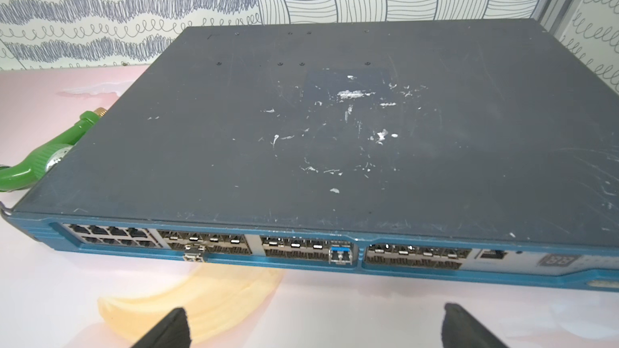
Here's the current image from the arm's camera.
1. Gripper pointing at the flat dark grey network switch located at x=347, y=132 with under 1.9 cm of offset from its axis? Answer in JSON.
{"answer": false}
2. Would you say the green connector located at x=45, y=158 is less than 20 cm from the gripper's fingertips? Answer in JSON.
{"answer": false}
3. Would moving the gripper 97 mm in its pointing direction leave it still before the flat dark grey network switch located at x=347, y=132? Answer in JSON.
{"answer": true}
